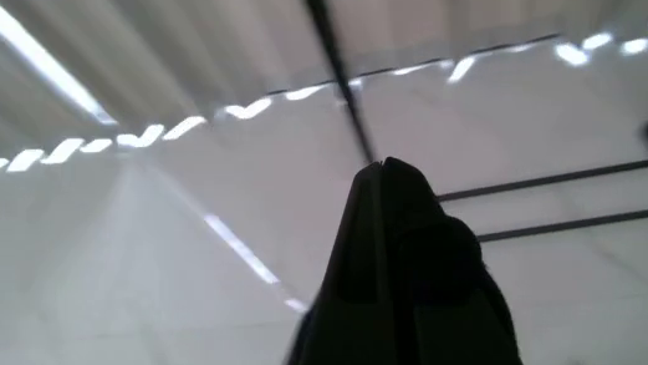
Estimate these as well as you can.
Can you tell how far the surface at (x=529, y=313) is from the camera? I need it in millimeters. 882 mm from the camera.
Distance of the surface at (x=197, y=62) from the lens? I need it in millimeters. Around 1485 mm.
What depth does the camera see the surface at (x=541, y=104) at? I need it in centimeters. Approximately 121.4 cm.
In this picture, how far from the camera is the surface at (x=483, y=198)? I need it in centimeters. That's 108.7 cm.
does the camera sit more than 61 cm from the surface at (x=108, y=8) yep
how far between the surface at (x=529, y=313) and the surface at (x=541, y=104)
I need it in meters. I'd say 0.671 m.
